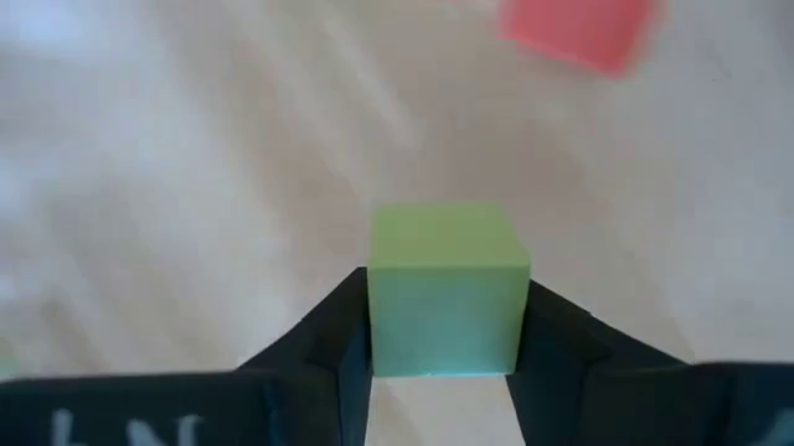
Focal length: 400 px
Comparing how far the red block at 588,31 and the green block at 448,270 are from the camera, the nearer is the green block.
The green block at 448,270 has a width of 33 mm.
